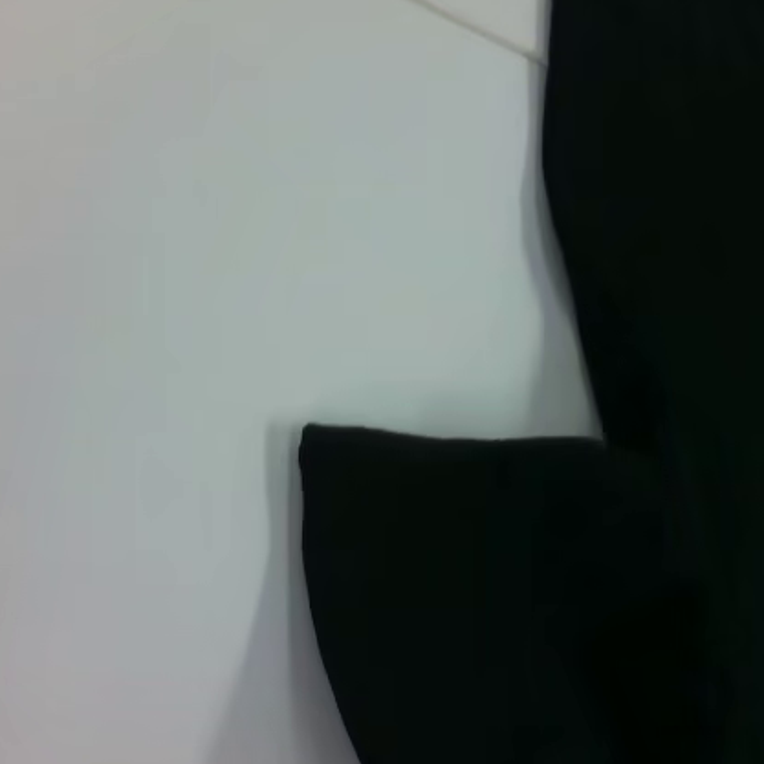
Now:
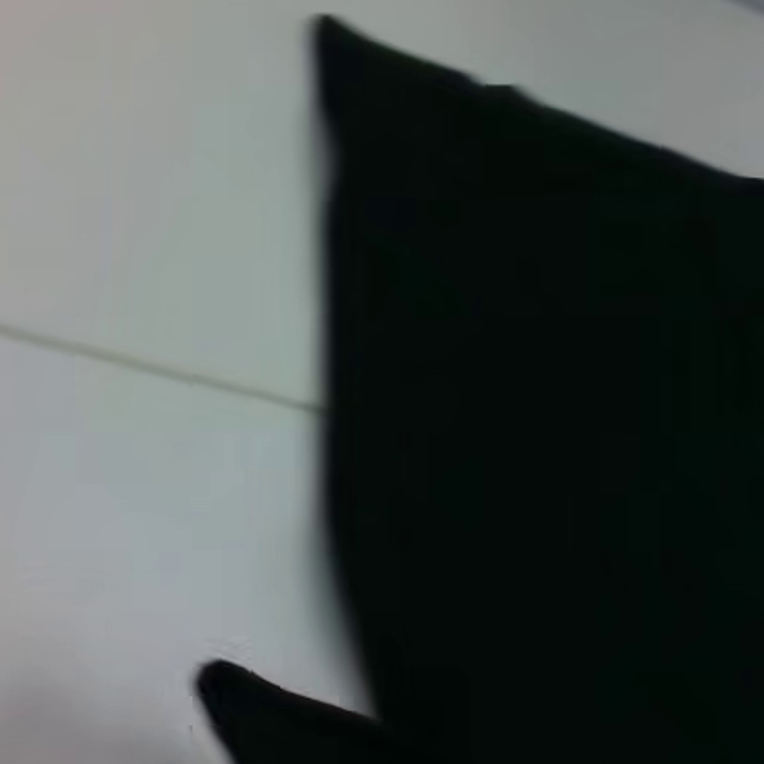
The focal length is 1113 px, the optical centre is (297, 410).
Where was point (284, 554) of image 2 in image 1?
[499, 184]
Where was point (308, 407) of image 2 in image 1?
[530, 57]
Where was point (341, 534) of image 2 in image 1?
[554, 179]
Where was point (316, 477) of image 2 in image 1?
[533, 123]
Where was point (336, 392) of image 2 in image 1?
[560, 50]
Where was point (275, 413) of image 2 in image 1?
[499, 55]
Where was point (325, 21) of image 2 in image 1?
out of view
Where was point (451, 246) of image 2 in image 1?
out of view
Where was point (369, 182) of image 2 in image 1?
out of view
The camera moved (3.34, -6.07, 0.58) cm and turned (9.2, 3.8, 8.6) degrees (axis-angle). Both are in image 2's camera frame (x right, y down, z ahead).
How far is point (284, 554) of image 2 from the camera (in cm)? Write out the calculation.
Same point in image 1: (499, 184)
Lens distortion: small
With the camera's turn undone = (499, 184) rotated by (-9.2, -3.8, -8.6) degrees = (399, 345)
Parallax in y = 345 - 554 = -209 px
Pixels from centre = 345 - 410 = -65 px
Depth = (focal length * move down - pixels from centre * move ahead) / parallax = (1113 * (-6.07) - (-65) * 0.58) / (-209) = (-6755.91 - (-37.7)) / (-209) = -6718.21 / (-209) = 32.1 cm
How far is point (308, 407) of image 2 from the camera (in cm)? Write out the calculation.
Same point in image 1: (530, 57)
Lens distortion: small
With the camera's turn undone = (530, 57) rotated by (-9.2, -3.8, -8.6) degrees = (407, 224)
Parallax in y = 224 - 407 = -183 px
Pixels from centre = 224 - 410 = -186 px
Depth = (focal length * move down - pixels from centre * move ahead) / parallax = (1113 * (-6.07) - (-186) * 0.58) / (-183) = (-6755.91 - (-107.88)) / (-183) = -6648.03 / (-183) = 36.3 cm
